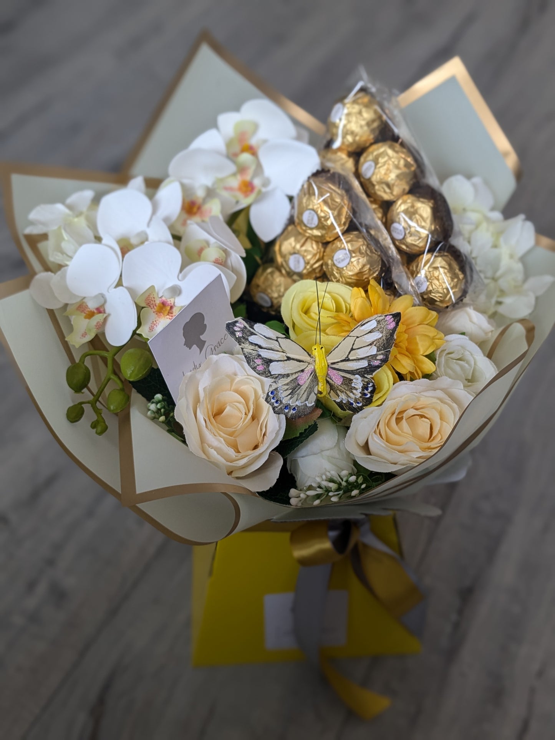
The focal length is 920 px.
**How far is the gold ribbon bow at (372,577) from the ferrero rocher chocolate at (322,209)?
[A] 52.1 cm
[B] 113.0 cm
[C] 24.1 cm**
C

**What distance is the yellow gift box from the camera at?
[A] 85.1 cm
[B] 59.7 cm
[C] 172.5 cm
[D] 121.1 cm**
B

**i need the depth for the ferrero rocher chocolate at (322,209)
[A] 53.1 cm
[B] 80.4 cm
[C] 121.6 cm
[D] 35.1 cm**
A

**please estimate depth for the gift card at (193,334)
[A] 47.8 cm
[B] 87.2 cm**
A

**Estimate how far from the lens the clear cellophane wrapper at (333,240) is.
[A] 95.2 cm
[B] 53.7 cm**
B

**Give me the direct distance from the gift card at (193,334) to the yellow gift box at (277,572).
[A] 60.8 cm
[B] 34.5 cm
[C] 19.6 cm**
C

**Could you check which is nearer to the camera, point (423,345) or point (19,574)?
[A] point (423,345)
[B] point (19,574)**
A

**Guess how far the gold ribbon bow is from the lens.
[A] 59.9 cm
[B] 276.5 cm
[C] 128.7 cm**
A

